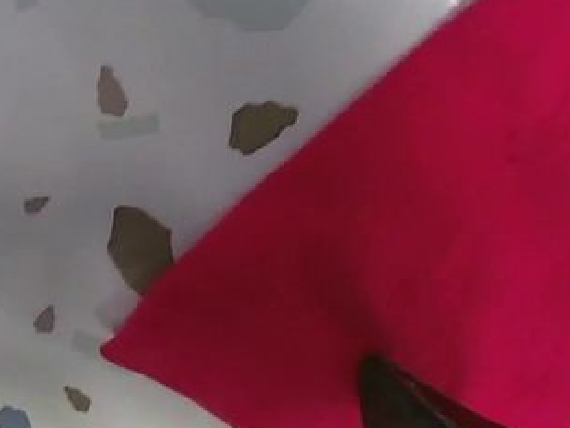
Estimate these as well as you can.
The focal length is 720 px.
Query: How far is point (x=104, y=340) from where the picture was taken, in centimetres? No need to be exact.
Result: Roughly 14 centimetres from the viewpoint.
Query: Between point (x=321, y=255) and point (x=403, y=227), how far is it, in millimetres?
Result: roughly 16 millimetres
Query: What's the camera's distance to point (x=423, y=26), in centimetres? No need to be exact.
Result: 12 centimetres, roughly.
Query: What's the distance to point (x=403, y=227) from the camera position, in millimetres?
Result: About 135 millimetres.
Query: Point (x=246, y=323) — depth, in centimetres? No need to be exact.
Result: 14 centimetres, roughly.
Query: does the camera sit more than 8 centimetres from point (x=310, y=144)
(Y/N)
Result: Y
